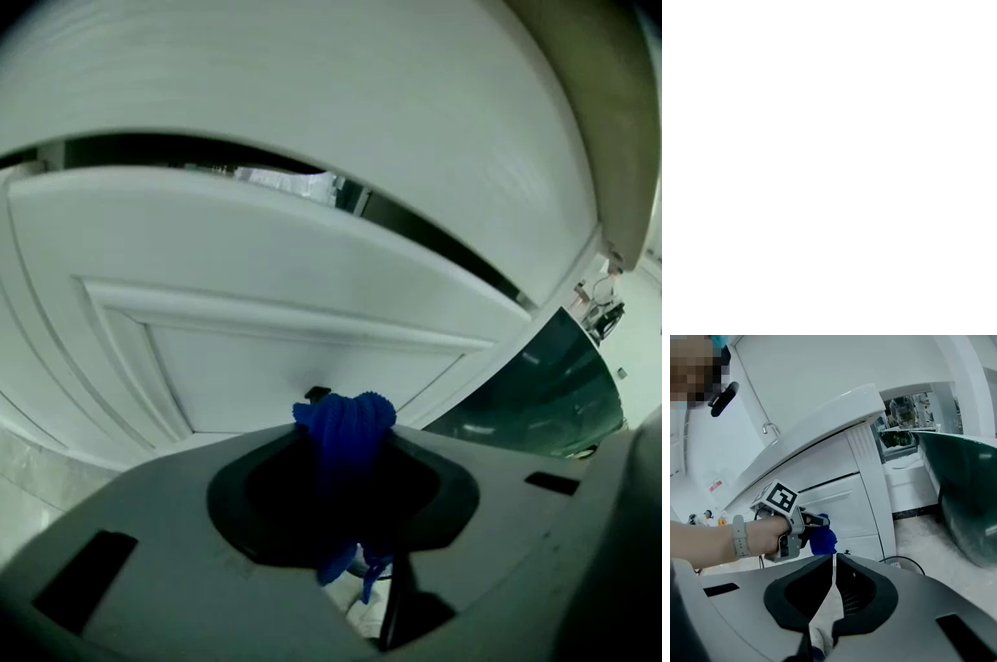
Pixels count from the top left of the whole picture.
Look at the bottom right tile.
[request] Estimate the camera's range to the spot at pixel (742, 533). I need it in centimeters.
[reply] 13.9 centimeters
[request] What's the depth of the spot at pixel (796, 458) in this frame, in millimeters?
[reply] 245 millimeters
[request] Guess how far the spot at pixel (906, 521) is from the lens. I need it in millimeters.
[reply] 761 millimeters
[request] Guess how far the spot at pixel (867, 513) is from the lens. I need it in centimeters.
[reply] 29.0 centimeters
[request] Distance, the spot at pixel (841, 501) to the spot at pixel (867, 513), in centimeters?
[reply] 8.0 centimeters
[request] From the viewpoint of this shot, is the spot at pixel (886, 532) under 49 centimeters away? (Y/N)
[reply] Y
